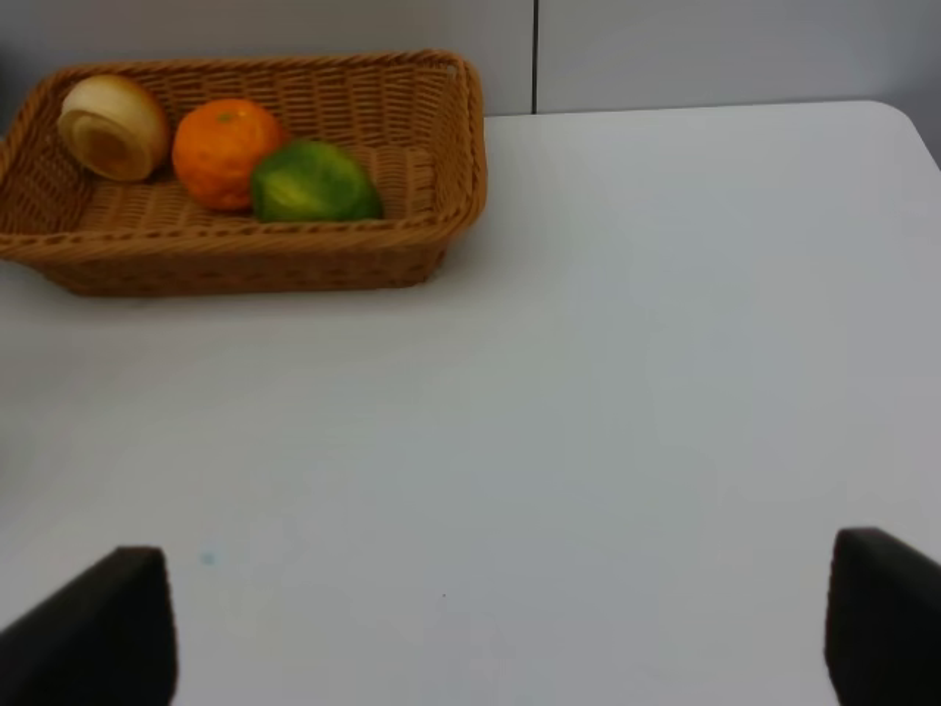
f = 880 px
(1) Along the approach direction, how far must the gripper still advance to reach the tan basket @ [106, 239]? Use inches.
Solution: 14.8
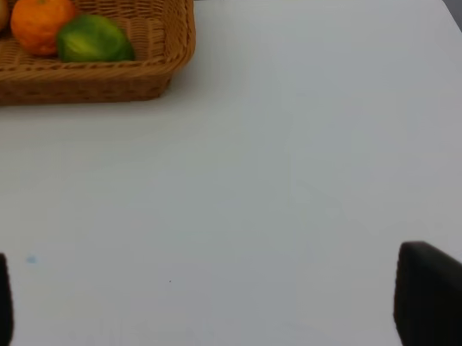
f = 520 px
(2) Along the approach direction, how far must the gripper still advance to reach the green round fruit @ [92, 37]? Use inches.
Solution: 16.1
